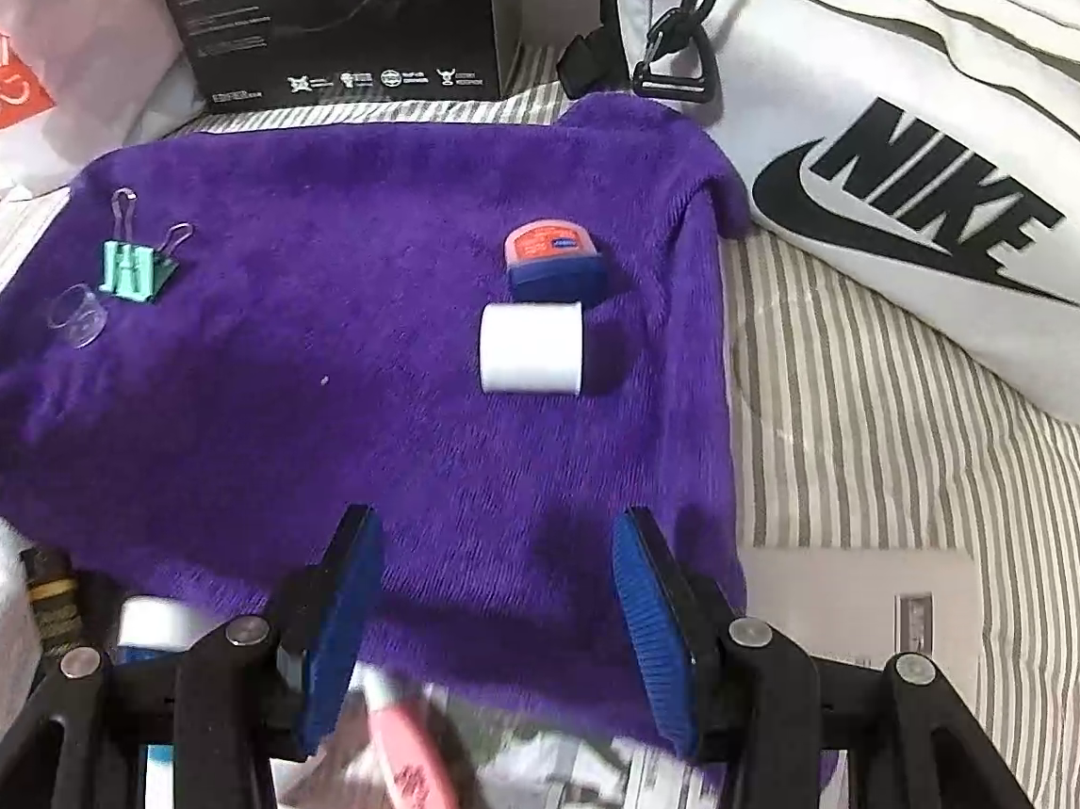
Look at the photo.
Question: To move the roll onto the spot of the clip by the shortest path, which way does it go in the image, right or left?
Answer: left

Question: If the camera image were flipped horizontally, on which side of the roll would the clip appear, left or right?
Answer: right

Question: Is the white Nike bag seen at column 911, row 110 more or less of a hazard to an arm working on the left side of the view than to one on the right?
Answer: less

